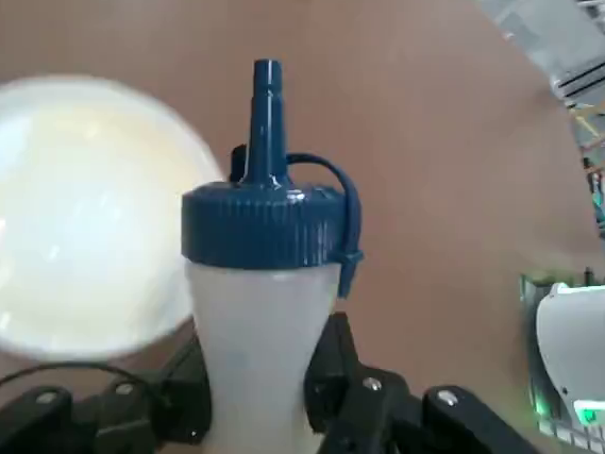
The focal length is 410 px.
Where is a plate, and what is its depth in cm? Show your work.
Location: (67, 220)
Edge pixels: (87, 78), (87, 359)
Span in pixels = 359 − 78 = 281 px
Real span ≈ 18.6 cm
Distance = focal length × real span ÷ span in pixels = 410 × 18.6 ÷ 281 = 27.1 cm
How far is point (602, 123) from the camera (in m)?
3.24
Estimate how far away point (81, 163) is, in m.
0.28
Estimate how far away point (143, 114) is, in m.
0.31
